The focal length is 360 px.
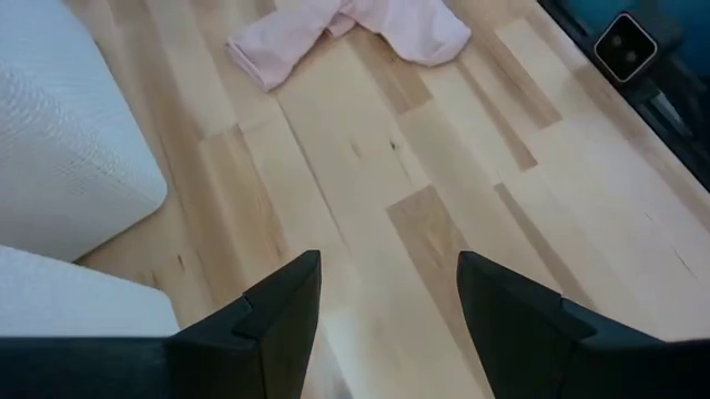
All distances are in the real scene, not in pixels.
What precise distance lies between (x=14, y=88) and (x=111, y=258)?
0.602ft

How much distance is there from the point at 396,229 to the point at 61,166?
0.239 m

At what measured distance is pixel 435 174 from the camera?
31.1cm

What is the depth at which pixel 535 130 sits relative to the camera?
31.2 cm

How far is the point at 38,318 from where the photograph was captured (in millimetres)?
172

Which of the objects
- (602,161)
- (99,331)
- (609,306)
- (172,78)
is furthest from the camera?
(172,78)

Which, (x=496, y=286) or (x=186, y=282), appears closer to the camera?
(x=496, y=286)

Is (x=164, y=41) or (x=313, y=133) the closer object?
(x=313, y=133)

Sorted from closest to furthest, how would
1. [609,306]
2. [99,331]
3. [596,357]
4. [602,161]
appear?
1. [596,357]
2. [99,331]
3. [609,306]
4. [602,161]

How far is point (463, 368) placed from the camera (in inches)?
10.39

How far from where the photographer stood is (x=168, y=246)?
0.320m

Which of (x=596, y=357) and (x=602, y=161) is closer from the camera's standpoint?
(x=596, y=357)

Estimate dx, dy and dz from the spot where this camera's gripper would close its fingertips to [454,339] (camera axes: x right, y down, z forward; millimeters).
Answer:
(62, 84, 161)

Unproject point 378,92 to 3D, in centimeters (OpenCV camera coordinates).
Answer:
(1.9, -10.5, 34.2)

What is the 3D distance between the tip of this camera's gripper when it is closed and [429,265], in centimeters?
18.8

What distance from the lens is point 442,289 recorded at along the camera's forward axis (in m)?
0.282

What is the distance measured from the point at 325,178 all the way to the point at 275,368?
26.3cm

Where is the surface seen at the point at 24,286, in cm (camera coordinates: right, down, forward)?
(-16.3, 4.1, 17.4)

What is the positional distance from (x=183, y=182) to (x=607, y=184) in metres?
0.372

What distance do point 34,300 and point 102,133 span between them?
128mm

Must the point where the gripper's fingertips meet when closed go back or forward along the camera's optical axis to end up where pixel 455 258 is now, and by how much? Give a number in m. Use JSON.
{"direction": "forward", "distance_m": 0.179}

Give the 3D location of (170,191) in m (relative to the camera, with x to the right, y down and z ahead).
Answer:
(-0.177, -0.011, 0.337)

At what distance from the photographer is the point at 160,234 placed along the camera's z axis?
325mm

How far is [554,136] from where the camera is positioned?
1.011 ft

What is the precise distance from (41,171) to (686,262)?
0.451 m

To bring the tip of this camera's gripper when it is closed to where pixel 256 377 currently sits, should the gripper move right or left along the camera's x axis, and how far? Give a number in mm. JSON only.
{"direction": "left", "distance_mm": 26}

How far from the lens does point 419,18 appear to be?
0.360m
